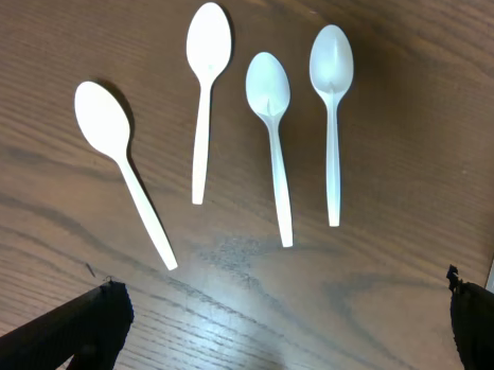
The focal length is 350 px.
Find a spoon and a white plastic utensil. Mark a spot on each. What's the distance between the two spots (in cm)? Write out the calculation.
Spoon: at (101, 116), depth ~ 28.3 cm
White plastic utensil: at (332, 68), depth ~ 29.1 cm
Gap across the image ~ 19.6 cm
Depth gap = 29.1 - 28.3 = 0.8 cm
Distance = sqrt(gap across the image**2 + depth gap**2) = sqrt(19.6**2 + 0.8**2) = 19.6 cm
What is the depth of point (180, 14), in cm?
30.0
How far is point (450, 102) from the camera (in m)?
0.302
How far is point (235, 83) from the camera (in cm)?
29.7
